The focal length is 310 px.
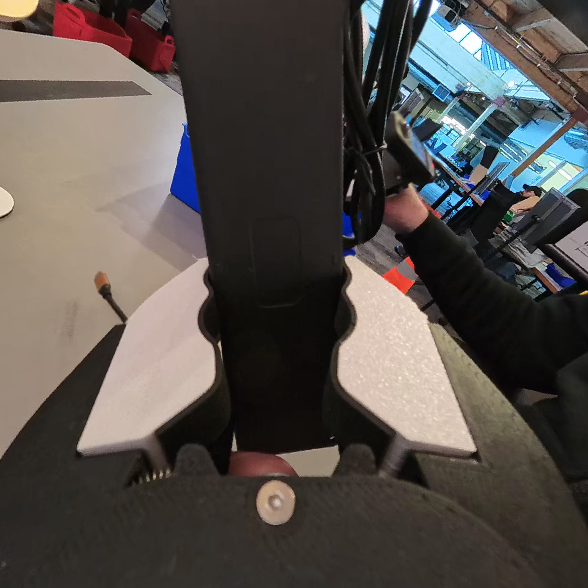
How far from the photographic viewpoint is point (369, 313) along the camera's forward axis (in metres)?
0.095

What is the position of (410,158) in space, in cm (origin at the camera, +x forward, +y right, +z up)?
(40.5, 14.8, 17.5)

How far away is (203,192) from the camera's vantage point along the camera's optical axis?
91mm

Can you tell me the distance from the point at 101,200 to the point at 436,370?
41.5 cm

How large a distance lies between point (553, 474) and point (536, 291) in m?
3.344

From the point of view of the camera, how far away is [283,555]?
0.147ft

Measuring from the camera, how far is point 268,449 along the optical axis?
0.130 m

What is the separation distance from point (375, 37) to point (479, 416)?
11.1cm

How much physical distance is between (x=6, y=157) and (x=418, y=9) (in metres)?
0.424

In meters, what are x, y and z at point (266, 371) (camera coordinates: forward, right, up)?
(0.118, -0.010, -0.029)

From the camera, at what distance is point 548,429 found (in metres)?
0.308

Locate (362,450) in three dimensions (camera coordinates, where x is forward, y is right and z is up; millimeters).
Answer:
(61, 13, -29)

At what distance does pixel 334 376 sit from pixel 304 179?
5.6 cm

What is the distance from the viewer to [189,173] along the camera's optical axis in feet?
1.393

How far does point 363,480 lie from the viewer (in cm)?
5.3

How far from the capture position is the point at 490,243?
7.089 ft

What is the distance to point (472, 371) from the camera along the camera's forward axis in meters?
0.079

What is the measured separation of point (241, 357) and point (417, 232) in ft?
1.556
